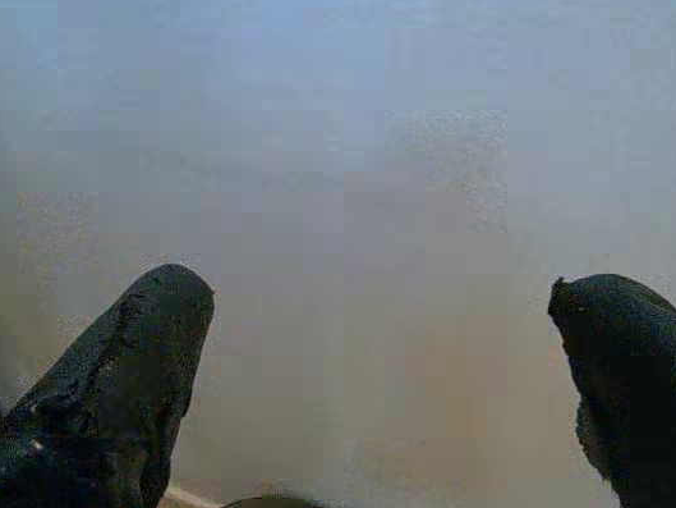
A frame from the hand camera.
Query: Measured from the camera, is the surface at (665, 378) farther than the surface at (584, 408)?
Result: No.
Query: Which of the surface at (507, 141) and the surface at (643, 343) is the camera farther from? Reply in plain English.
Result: The more distant is the surface at (507, 141).
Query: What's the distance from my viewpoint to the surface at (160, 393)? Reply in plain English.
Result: About 7.1 centimeters from the camera.
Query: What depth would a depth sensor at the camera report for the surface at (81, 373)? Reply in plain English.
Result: That's 6.5 centimeters.
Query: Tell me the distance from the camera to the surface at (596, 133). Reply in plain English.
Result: 19.6 centimeters from the camera.
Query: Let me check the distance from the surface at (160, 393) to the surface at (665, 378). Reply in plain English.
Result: About 6.9 centimeters.
